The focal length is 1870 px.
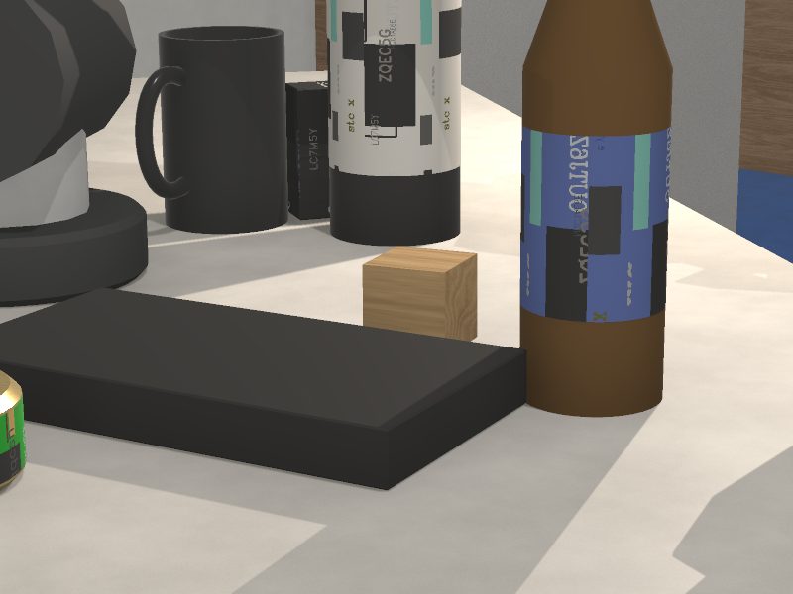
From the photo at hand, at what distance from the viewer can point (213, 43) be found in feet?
3.462

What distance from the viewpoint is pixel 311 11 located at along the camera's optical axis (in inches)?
230.05

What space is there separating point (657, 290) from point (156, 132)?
0.741 m

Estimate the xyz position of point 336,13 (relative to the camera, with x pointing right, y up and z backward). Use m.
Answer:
(-0.033, 0.157, -1.034)

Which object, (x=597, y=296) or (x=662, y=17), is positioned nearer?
(x=597, y=296)

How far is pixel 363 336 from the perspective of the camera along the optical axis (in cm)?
78.6

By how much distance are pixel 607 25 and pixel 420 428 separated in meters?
0.173

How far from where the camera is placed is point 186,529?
0.641m

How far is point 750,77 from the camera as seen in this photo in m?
4.825

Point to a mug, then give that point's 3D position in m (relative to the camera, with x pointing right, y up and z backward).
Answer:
[218,129], at (-0.102, 0.096, -1.068)

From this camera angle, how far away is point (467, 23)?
2.747 m

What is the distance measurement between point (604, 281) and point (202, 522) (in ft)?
0.642

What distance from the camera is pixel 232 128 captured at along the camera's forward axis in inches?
42.06

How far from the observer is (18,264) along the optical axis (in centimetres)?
92.0

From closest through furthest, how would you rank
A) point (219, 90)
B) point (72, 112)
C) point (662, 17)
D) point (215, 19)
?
point (72, 112), point (219, 90), point (662, 17), point (215, 19)

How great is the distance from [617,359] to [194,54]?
40.4 cm

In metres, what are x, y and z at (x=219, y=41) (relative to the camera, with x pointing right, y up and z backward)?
(-0.100, 0.145, -1.055)

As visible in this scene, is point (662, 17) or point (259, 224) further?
point (662, 17)
